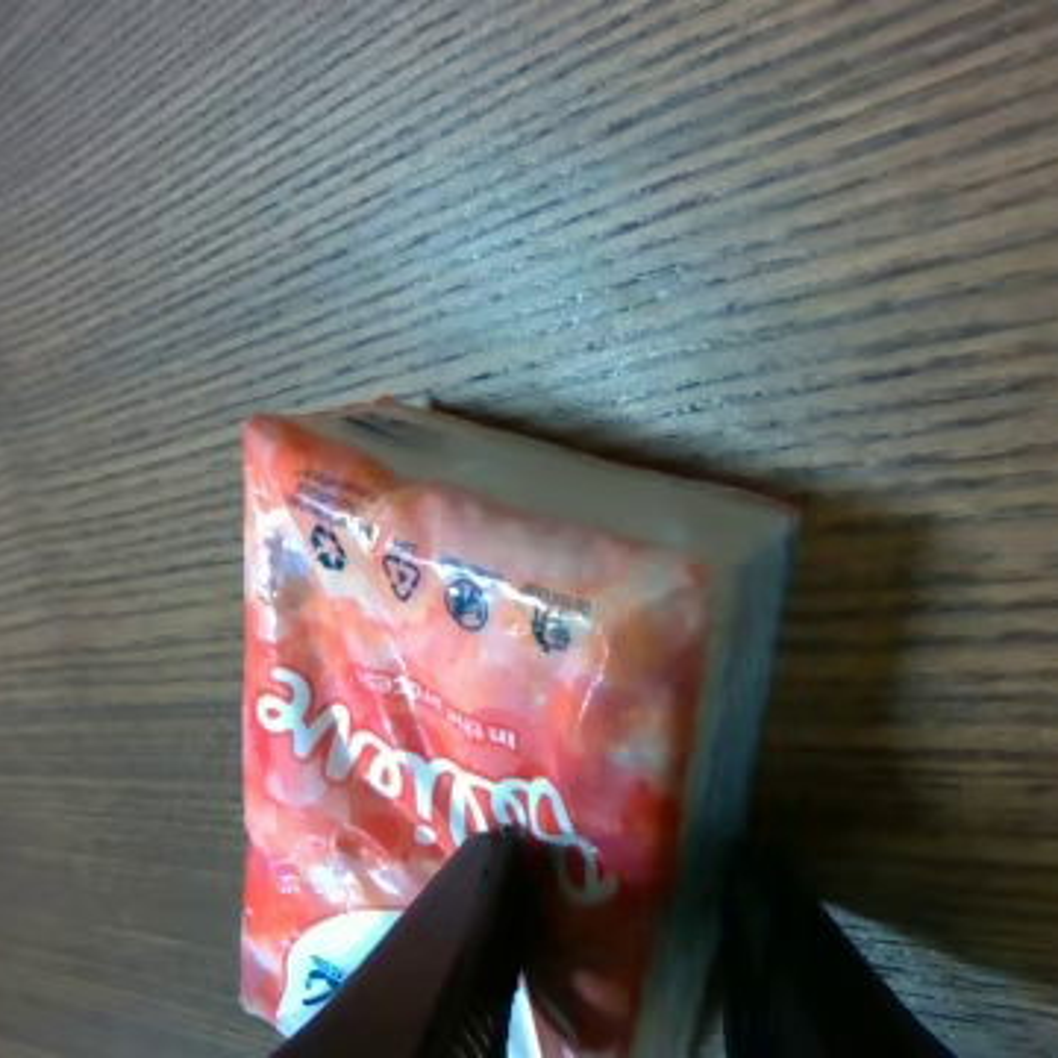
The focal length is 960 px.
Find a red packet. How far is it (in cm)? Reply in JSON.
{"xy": [515, 592], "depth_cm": 8.2}
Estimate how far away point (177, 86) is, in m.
0.131
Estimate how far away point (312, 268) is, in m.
0.123
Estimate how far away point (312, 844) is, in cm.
10.1
